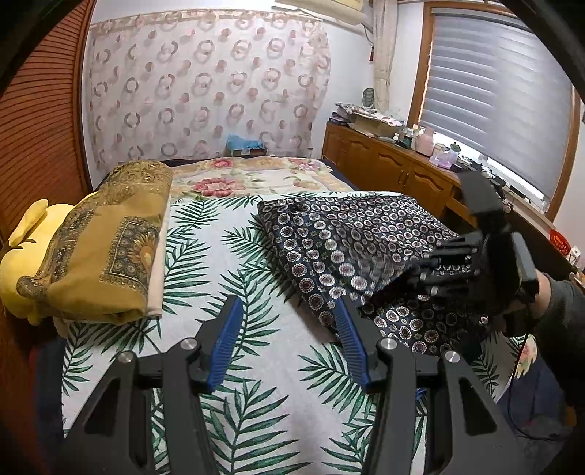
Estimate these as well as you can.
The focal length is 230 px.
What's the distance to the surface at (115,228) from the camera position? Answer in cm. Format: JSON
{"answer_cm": 19.7}
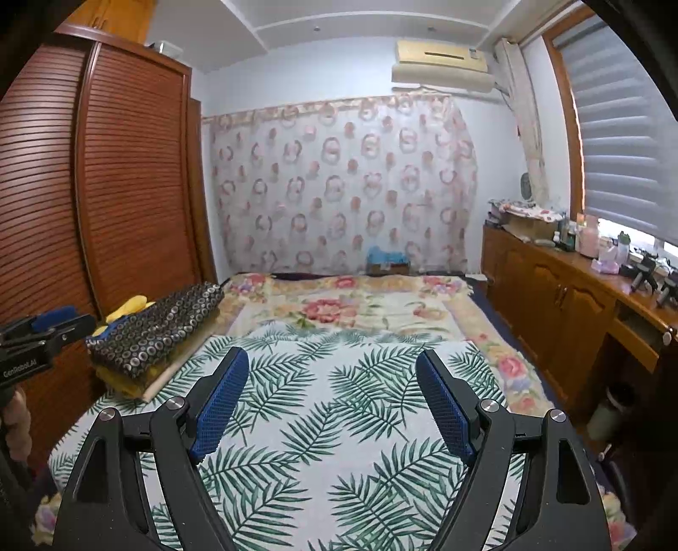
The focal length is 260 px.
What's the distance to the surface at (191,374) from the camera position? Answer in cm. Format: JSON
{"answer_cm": 39.9}
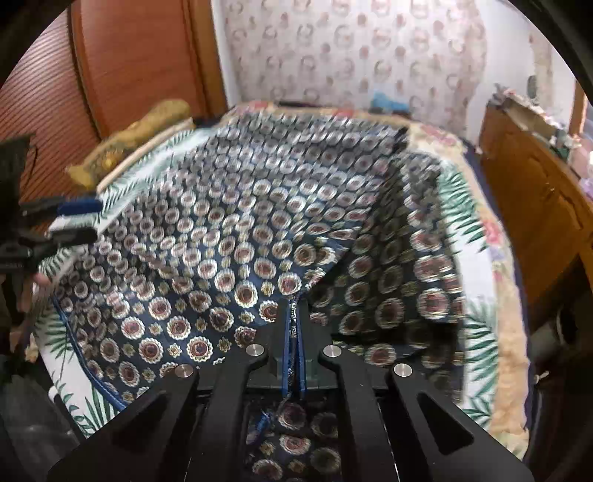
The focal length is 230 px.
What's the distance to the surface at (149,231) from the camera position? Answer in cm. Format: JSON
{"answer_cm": 18.6}
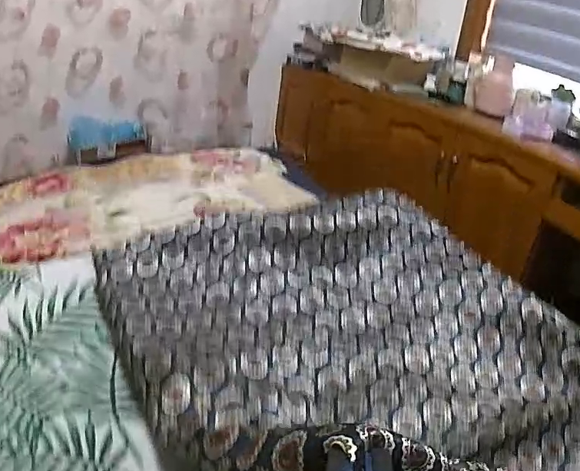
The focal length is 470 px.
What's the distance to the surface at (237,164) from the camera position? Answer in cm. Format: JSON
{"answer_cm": 148.5}
